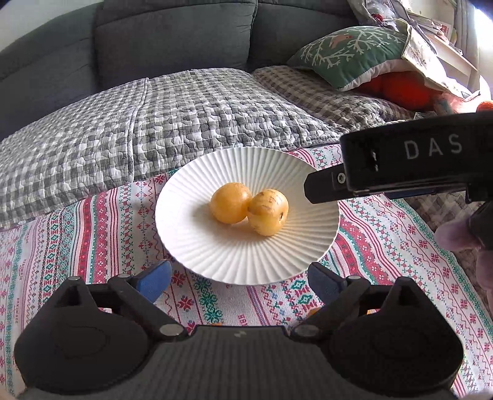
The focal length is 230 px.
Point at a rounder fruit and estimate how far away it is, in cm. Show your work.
Pixel: (230, 202)
Endpoints: (224, 223), (235, 182)
Apparent span = √((235 - 224)² + (223 - 182)²) = 42 px
Real span ≈ 4.9 cm
Distance = focal length × real span / apparent span = 230 × 4.9 / 42 = 26.8 cm
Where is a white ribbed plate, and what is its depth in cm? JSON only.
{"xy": [191, 196], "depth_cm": 29.2}
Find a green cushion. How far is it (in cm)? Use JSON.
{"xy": [348, 52], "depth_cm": 40.6}
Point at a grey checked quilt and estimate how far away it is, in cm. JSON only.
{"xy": [185, 117], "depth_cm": 37.8}
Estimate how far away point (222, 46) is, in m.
0.647
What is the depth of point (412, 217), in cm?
27.6
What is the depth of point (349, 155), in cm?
8.1
